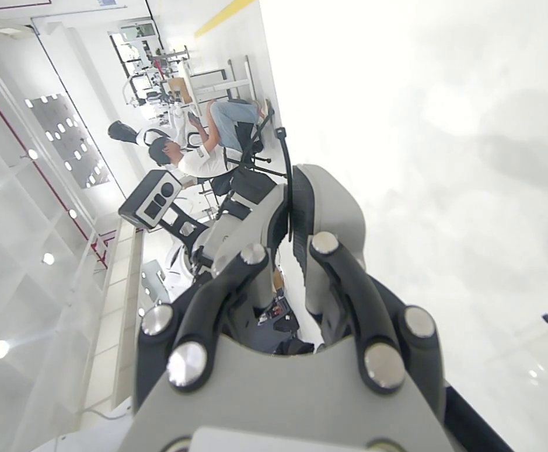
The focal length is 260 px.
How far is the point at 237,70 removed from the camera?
8.697 feet

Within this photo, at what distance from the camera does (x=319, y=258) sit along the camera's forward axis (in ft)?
0.278

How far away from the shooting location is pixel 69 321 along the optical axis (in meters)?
5.040

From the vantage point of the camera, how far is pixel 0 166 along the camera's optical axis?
4.757 m

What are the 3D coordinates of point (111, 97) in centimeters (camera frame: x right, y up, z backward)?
(-351.7, 280.6, -544.5)

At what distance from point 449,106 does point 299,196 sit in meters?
0.172

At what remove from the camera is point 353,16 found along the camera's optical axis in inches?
9.06

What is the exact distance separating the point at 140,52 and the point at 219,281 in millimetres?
7007

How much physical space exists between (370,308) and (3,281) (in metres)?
5.941

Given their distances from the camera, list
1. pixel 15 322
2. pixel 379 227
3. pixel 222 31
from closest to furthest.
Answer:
pixel 379 227
pixel 222 31
pixel 15 322

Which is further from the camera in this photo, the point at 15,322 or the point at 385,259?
the point at 15,322

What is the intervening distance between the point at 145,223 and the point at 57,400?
5.717 metres

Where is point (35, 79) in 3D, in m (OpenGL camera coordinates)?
(-4.799, 2.981, -5.116)

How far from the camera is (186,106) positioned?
2351mm

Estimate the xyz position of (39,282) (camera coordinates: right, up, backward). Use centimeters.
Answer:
(-390.6, -87.3, -488.6)

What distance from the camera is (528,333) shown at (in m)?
0.215

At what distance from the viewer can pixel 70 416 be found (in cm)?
462.7

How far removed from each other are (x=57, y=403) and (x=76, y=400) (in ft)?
1.080

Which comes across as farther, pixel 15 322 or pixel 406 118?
pixel 15 322

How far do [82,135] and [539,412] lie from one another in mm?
7241

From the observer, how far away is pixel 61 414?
4.520m

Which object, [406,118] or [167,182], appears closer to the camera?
[406,118]

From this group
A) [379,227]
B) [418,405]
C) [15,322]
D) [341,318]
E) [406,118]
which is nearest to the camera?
[418,405]
